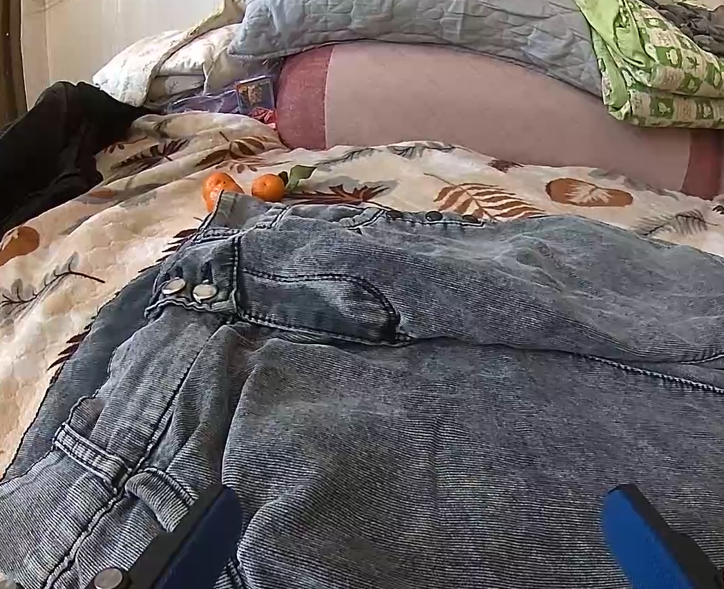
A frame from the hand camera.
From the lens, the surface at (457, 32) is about 553 millimetres away.
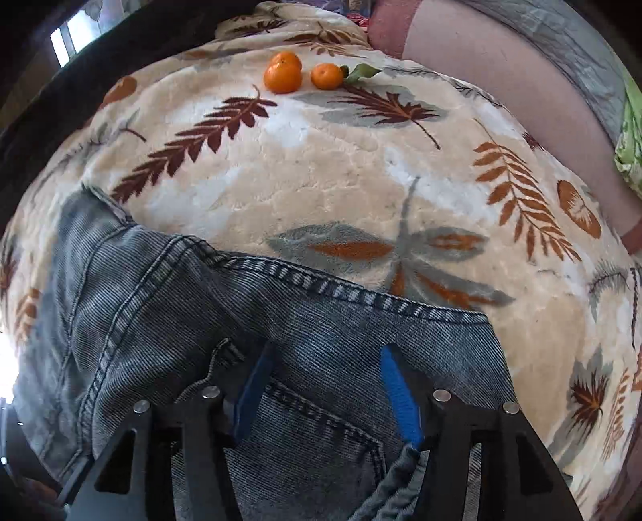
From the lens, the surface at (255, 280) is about 109 millimetres away.
